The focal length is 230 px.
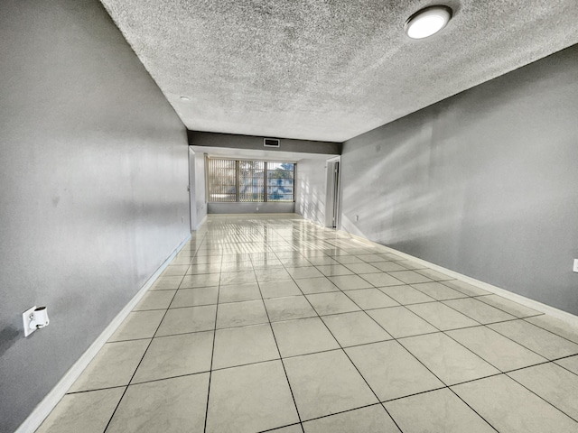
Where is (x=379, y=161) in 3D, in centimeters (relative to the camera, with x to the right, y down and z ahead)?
(177, -108, 441)

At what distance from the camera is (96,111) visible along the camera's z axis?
1.54 m

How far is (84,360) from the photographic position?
1391mm

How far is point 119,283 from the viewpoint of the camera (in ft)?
6.14

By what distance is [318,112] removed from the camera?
370 cm

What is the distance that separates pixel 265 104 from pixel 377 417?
3611mm

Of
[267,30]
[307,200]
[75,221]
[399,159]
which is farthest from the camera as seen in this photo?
[307,200]

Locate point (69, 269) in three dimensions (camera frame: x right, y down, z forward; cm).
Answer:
(-125, 30, 129)

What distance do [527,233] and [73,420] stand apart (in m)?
3.64

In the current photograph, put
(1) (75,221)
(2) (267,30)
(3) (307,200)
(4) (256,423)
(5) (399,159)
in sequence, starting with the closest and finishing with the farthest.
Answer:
(4) (256,423) < (1) (75,221) < (2) (267,30) < (5) (399,159) < (3) (307,200)

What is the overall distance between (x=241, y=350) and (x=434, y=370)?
4.10ft

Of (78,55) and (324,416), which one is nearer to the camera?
(324,416)

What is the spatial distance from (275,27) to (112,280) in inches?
92.1

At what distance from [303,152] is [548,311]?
4920mm

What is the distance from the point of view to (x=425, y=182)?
337 cm

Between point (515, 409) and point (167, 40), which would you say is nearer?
point (515, 409)

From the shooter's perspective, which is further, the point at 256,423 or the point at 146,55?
the point at 146,55

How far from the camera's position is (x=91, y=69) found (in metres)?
1.49

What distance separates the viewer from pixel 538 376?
54.4 inches

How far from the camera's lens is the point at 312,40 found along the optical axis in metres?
1.90

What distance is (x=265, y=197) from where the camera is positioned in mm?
9961

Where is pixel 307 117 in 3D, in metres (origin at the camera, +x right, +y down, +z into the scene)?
(0.33, -1.74, 3.99)

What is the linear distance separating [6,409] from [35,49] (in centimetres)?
159
